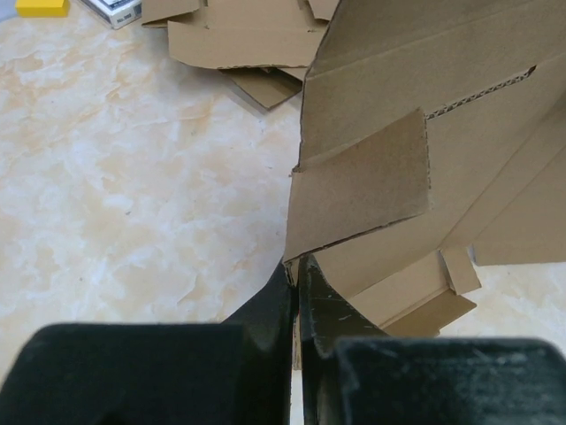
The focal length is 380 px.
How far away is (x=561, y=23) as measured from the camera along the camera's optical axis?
109 millimetres

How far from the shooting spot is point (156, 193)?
0.341 meters

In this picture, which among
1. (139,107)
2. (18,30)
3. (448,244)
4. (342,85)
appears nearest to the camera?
(342,85)

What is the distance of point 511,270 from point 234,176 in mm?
257

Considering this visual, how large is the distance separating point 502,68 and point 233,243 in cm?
24.5

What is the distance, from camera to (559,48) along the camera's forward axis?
0.119m

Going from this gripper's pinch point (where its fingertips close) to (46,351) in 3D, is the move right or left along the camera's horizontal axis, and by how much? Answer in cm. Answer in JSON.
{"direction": "left", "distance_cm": 2.7}

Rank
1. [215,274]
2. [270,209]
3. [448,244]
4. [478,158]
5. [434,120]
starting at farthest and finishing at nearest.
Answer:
[270,209], [215,274], [448,244], [478,158], [434,120]

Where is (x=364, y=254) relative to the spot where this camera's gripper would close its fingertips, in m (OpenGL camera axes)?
(0.039, -0.004, -0.062)

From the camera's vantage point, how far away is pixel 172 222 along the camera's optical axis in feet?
1.078

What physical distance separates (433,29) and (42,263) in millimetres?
324

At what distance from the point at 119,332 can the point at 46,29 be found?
52.2 centimetres

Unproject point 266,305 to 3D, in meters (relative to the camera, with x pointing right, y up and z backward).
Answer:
(-0.004, -0.023, -0.093)

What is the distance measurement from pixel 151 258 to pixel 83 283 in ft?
0.174

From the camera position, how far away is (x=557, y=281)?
315 millimetres

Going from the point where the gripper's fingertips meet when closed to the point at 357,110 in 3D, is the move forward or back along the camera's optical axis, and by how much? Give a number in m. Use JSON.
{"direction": "back", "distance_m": 0.051}

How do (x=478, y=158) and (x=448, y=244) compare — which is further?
(x=448, y=244)

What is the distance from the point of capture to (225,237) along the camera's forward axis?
0.324 metres

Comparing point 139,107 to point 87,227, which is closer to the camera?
point 87,227

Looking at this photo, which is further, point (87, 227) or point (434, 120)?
point (87, 227)

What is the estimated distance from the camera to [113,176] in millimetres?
348

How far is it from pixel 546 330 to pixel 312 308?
29.8 cm

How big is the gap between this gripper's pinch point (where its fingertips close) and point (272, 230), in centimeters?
18.0

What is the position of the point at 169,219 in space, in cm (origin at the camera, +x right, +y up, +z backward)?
(-9.7, -0.6, -33.0)

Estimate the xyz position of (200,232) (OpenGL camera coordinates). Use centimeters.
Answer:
(-6.9, -1.7, -32.5)

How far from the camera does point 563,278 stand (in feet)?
1.037

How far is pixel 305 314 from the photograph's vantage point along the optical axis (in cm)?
8.8
